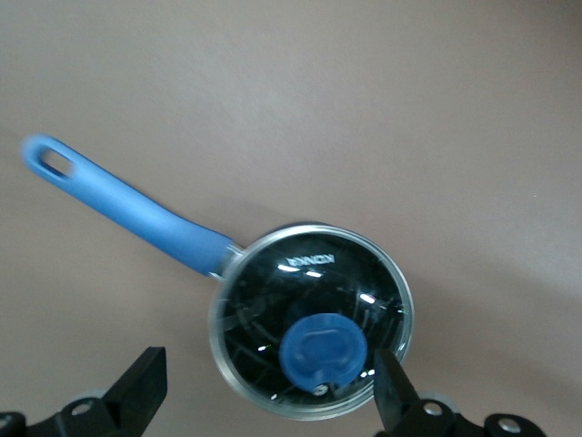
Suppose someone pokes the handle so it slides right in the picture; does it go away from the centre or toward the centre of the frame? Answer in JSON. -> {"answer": "toward the centre"}
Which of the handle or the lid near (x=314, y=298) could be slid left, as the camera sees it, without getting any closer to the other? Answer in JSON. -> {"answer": "the handle"}
